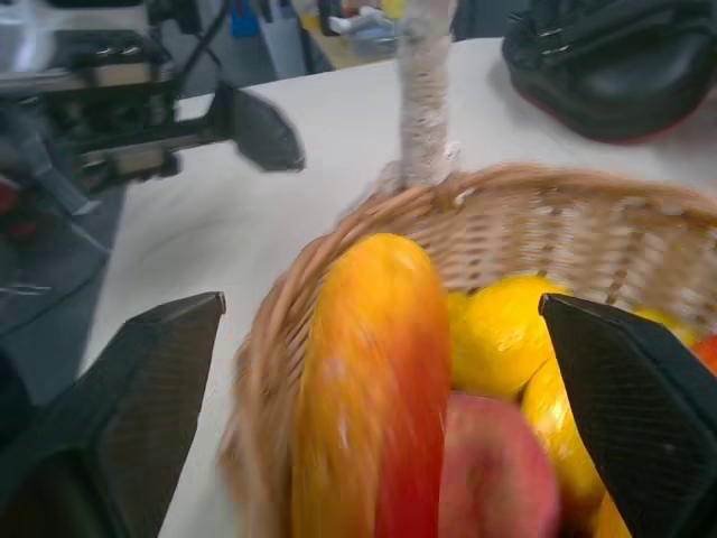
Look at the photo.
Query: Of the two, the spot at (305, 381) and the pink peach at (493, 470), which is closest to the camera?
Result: The spot at (305, 381).
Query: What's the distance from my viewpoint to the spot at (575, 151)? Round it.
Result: 40 cm.
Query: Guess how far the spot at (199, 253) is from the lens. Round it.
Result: 34 cm.
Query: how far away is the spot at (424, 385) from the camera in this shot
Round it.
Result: 12 cm.
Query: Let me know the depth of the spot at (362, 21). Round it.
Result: 99 cm.
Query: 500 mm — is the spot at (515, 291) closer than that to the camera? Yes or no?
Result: Yes.
